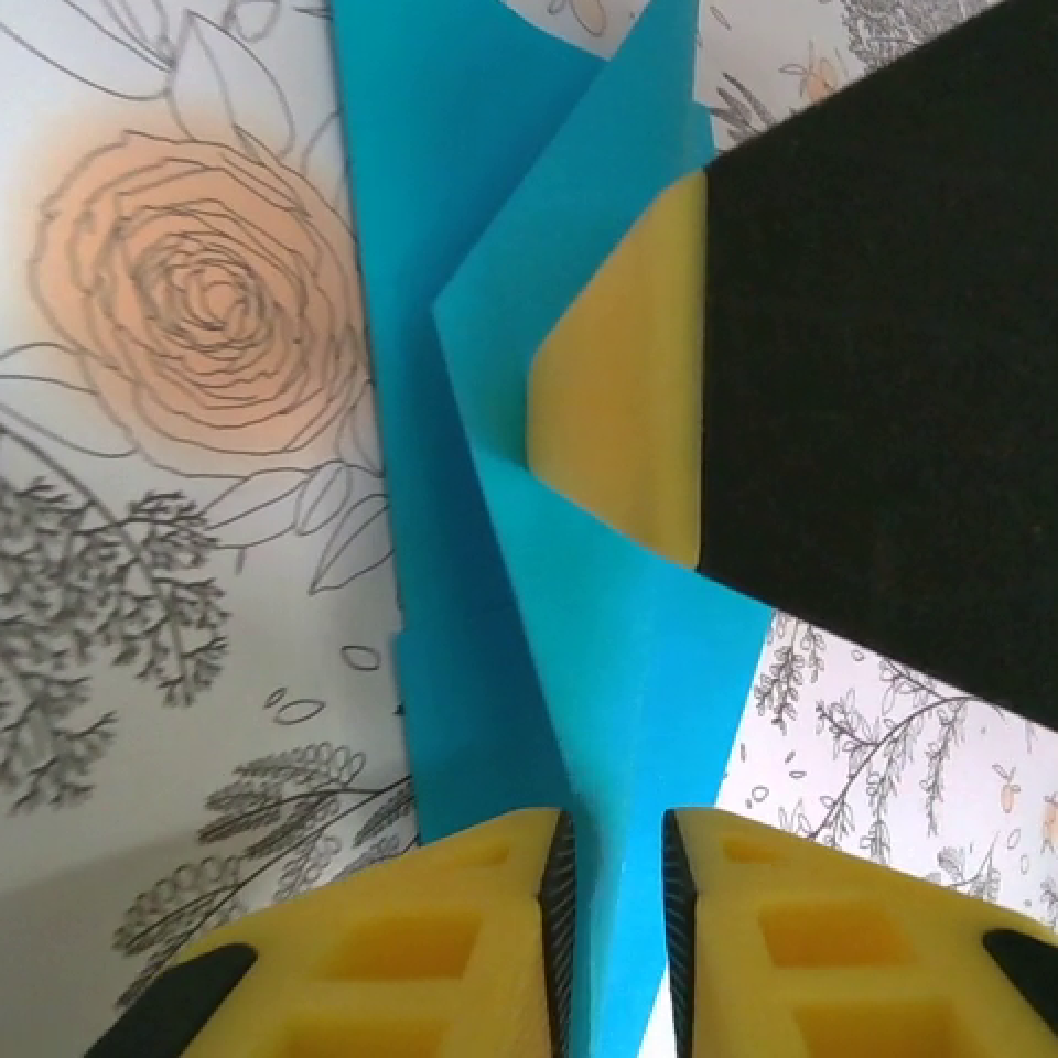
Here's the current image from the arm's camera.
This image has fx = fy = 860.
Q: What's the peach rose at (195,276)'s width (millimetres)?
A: ~38 millimetres.
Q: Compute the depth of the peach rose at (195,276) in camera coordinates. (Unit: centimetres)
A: ~9.9 centimetres.
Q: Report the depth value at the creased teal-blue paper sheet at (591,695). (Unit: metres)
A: ~0.116 metres.
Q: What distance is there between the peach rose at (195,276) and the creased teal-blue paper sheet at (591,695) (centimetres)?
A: ~7.1 centimetres.
